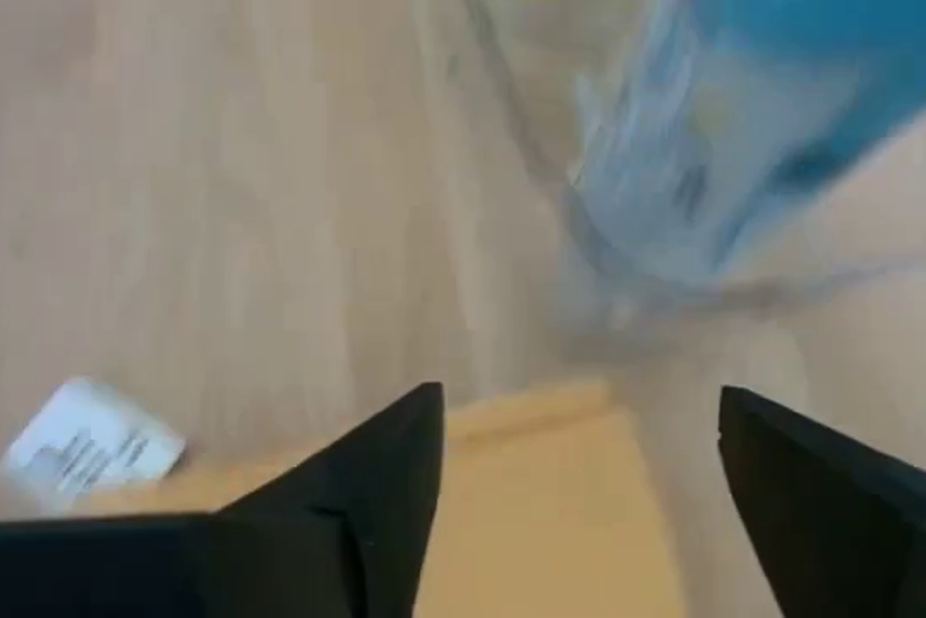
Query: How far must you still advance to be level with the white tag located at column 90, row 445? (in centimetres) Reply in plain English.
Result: Estimated 6.7 centimetres.
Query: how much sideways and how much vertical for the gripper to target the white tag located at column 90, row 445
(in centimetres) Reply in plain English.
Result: Move 16.7 centimetres to the left and 5.6 centimetres down.
